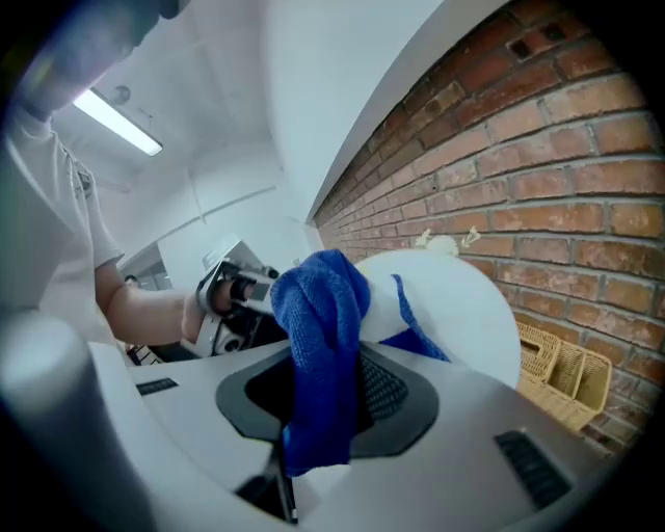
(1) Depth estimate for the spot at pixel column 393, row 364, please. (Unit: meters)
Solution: About 0.065 m from the camera.
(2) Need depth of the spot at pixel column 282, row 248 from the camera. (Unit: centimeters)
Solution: It's about 223.4 cm away.
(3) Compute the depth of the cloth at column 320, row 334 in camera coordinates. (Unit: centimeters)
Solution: 8.1 cm or so.
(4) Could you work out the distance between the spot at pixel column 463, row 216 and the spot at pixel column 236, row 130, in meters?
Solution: Around 2.847 m, point to point.
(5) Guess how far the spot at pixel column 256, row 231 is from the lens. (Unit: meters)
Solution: Estimated at 2.135 m.
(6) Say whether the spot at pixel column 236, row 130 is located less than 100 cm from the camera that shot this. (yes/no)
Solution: No
